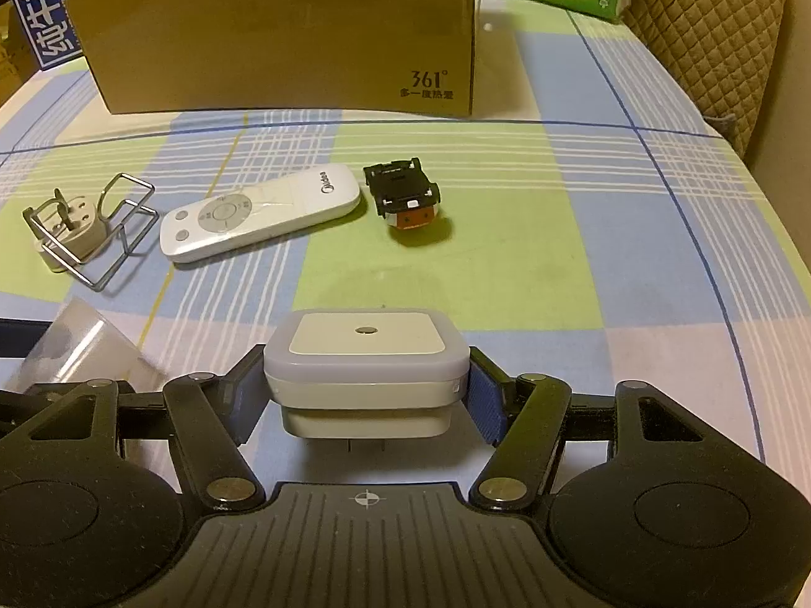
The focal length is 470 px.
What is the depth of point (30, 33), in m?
0.47
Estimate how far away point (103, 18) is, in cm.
29.9
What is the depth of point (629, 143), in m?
0.28
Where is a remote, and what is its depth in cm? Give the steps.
Location: (214, 226)
Opposite edges: (160, 241), (357, 182)
Size in the image = √((357 - 160)² + (241 - 182)²) = 206 px
Actual size ≈ 11.4 cm
Depth = focal length × actual size / size in the image = 470 × 11.4 / 206 = 26.0 cm
